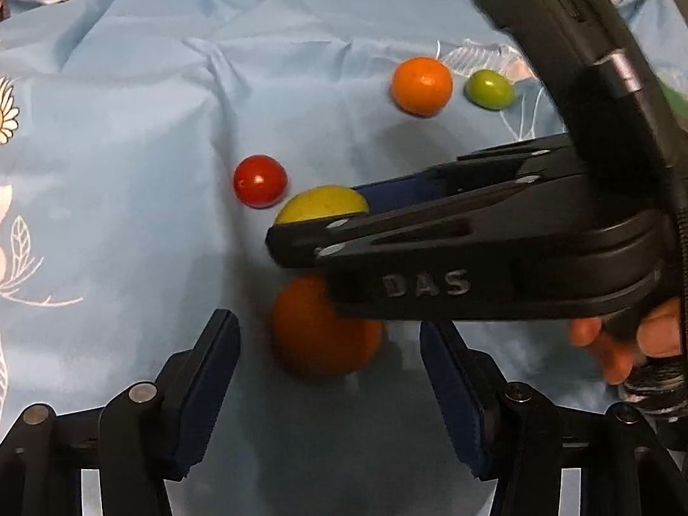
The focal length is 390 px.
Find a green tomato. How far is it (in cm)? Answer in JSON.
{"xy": [487, 89], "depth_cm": 29.7}
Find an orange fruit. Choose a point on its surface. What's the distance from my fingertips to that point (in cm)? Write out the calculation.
Where the fingertips would meet: pixel (332, 317), depth ≈ 13.1 cm
Orange fruit: pixel (315, 343), depth ≈ 12.7 cm
Forward = object depth − fingertip depth = 12.7 − 13.1 = -0.4 cm
Right of the fingertips ≈ -0.6 cm
Down from the fingertips ≈ 0.8 cm
Total distance = √(forward² + right² + down²) = √((-0.4)² + (-0.6)² + 0.8²) = 1.1 cm
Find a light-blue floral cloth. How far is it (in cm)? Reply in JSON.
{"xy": [51, 229], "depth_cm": 16.8}
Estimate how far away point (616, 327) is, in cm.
10.1
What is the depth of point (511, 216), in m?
0.08
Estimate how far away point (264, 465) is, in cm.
11.9
